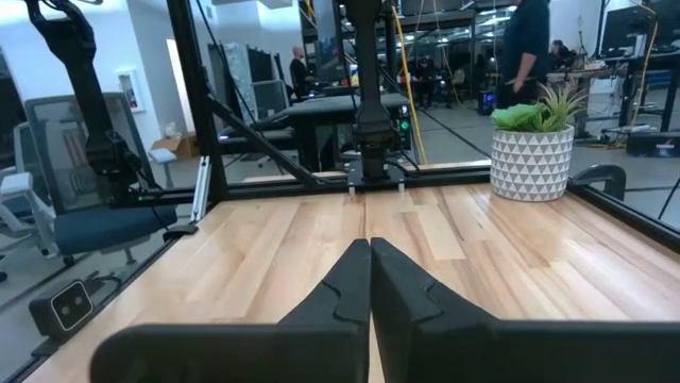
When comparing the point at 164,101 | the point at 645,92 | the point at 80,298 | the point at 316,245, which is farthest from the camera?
the point at 164,101

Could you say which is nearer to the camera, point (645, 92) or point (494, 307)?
point (494, 307)

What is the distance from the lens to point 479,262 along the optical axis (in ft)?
1.480

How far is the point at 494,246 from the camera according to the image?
48.6cm

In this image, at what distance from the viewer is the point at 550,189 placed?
60.6cm

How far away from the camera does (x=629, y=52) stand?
383.1cm

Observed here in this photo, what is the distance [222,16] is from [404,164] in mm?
5610

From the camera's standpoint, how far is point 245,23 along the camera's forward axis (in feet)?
17.737

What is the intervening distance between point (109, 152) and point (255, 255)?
1.621 feet

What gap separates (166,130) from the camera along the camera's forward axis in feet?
18.361

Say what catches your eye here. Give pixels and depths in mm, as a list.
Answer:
- table [468,245]: 496 mm

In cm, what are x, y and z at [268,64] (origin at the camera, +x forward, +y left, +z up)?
(533.8, 107.4, 201.8)

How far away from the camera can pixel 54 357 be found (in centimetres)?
35.7

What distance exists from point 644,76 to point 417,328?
17.145 feet

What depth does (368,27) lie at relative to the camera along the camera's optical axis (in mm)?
653

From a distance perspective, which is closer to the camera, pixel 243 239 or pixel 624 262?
pixel 624 262

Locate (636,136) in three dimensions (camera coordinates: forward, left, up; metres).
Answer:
(3.620, -3.194, 0.611)

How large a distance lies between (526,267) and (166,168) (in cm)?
188.5
